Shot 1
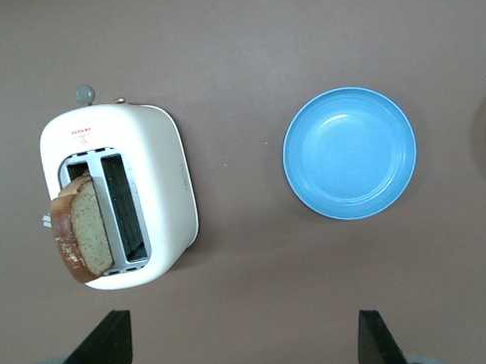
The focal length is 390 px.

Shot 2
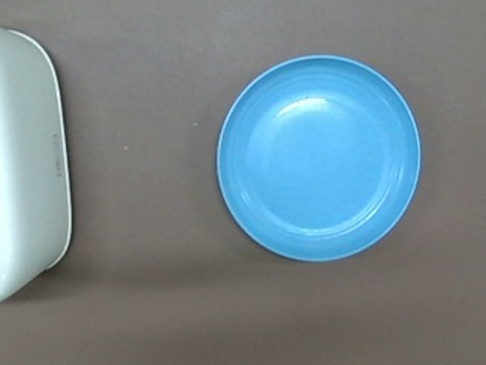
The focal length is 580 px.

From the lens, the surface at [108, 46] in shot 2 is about 22.6 in away.
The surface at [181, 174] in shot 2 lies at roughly 23.2 in from the camera.
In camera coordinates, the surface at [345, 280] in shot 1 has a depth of 24.4 in.
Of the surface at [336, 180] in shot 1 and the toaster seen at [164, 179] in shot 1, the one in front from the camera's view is the toaster seen at [164, 179] in shot 1.
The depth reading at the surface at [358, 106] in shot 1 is 22.3 in.
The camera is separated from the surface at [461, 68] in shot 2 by 23.2 in.
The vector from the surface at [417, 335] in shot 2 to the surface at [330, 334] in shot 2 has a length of 3.8 in.
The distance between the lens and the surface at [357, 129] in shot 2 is 23.0 in.
